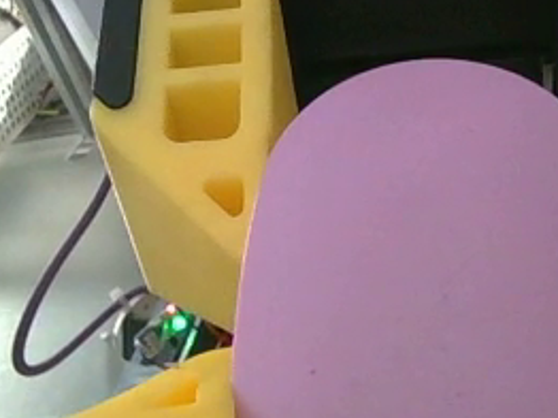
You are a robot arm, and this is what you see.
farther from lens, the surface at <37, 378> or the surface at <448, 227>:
the surface at <37, 378>
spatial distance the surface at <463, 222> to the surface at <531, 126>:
1.5 centimeters
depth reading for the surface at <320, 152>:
9.2 centimeters
